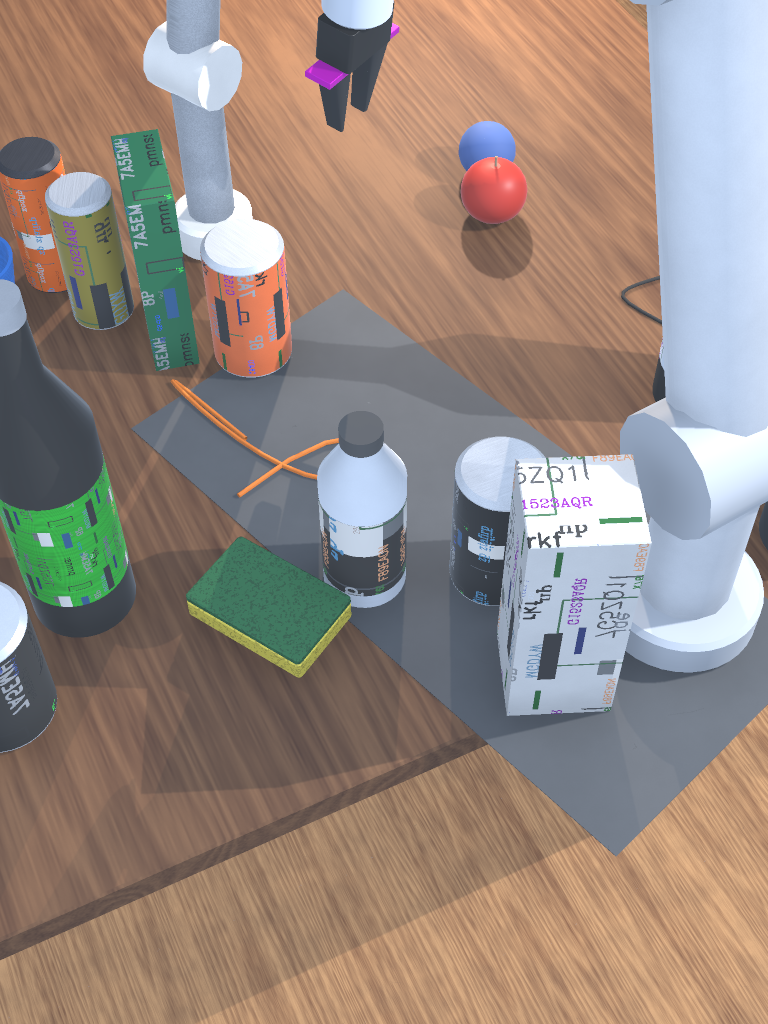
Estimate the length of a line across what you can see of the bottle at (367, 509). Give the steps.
Actual size ≈ 6.0 cm
Endpoints: (319, 509), (406, 509)
Apparent size = 406 − 319 = 87 px
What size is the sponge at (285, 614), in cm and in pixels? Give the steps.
Actual size ≈ 10.5 cm
Endpoints: (209, 569), (330, 641)
Apparent size = √((330 − 209)² + (641 − 569)²) = 141 px
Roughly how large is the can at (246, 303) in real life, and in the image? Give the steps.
Actual size ≈ 13.1 cm
Endpoints: (239, 219), (252, 376)
Apparent size = √((252 − 239)² + (376 − 219)²) = 158 px
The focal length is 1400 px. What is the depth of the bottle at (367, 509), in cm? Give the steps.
Depth = focal length × actual size / apparent size = 1400 × 6.0 / 87 = 96.6 cm
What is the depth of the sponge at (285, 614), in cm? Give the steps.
Depth = focal length × actual size / apparent size = 1400 × 10.5 / 141 = 104.3 cm
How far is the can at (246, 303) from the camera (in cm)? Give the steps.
Depth = focal length × actual size / apparent size = 1400 × 13.1 / 158 = 116.1 cm
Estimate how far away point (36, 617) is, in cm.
102.9
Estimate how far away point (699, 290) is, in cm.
78.6
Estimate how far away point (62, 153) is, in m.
1.361
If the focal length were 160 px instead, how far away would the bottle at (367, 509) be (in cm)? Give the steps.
Depth = focal length × actual size / apparent size = 160 × 6.0 / 87 = 11.0 cm
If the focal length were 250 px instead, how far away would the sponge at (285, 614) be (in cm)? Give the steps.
Depth = focal length × actual size / apparent size = 250 × 10.5 / 141 = 18.6 cm
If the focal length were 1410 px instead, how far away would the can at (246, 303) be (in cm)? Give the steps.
Depth = focal length × actual size / apparent size = 1410 × 13.1 / 158 = 116.9 cm
